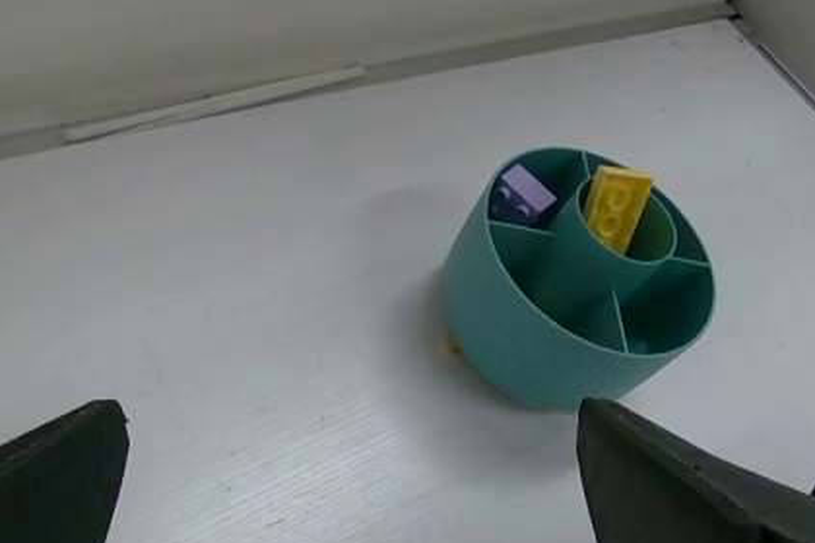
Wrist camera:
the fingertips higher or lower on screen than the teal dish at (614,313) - Lower.
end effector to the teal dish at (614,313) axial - 18.5 cm.
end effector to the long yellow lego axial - 24.5 cm.
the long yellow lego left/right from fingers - Right 14.2 cm.
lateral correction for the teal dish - Right.
